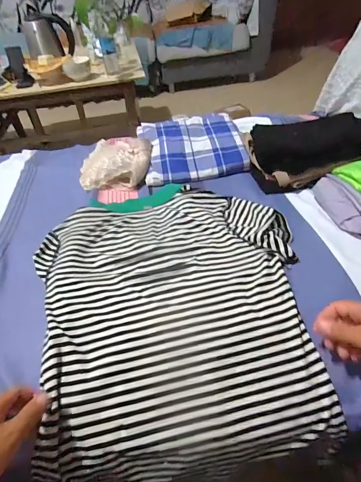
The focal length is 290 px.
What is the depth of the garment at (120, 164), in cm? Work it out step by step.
Edges: (82, 164), (150, 164)
Actual size ≈ 17.9 cm
Apparent size = 150 − 82 = 68 px
Distance = focal length × actual size / apparent size = 290 × 17.9 / 68 = 76.3 cm
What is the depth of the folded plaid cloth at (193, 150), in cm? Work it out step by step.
Edges: (145, 177), (250, 161)
Actual size ≈ 29.0 cm
Apparent size = √((250 − 145)² + (177 − 161)²) = 106 px
Distance = focal length × actual size / apparent size = 290 × 29.0 / 106 = 79.3 cm
